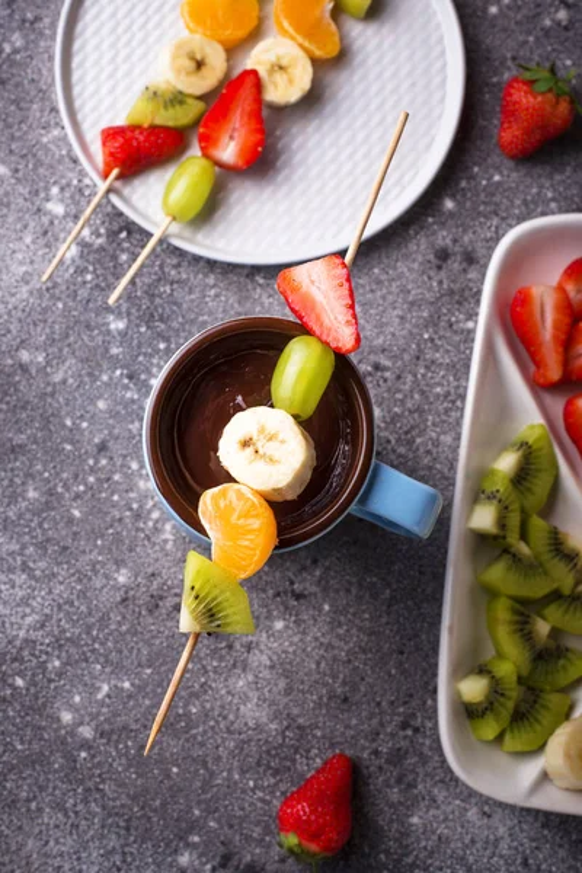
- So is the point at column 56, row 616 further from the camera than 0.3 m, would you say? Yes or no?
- Yes
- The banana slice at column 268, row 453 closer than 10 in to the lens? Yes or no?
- No
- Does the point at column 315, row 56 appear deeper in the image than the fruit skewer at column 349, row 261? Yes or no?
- Yes
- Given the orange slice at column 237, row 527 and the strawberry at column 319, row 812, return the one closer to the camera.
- The orange slice
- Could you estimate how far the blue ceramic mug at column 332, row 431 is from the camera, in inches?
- About 21.9 in
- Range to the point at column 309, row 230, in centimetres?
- About 62.5 cm
